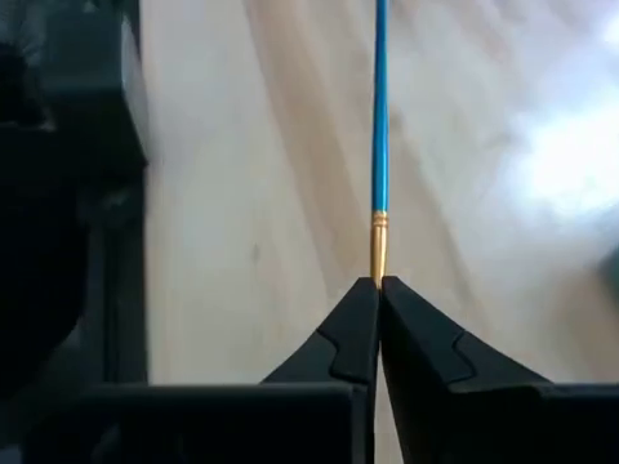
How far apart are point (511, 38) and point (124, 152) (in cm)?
31.5

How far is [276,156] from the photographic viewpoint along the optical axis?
21.1 centimetres

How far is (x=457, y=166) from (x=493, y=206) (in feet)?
0.101

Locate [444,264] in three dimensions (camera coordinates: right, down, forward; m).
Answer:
(0.063, 0.015, 0.194)

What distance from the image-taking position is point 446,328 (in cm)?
7.4

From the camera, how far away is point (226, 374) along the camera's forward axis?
151 mm

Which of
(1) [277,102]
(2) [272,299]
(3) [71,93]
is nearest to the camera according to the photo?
(3) [71,93]

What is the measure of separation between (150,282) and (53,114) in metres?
0.067

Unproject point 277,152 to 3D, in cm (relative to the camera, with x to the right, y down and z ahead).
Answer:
(-1.5, -4.0, 21.2)

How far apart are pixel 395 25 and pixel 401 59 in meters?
0.042

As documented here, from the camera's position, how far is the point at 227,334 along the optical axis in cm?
15.9

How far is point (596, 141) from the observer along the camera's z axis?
0.903 feet

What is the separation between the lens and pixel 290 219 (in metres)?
0.192

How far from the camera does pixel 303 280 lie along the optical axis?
17.6 centimetres

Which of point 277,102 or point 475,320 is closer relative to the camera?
point 475,320

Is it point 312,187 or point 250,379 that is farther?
point 312,187

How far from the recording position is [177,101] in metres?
0.219
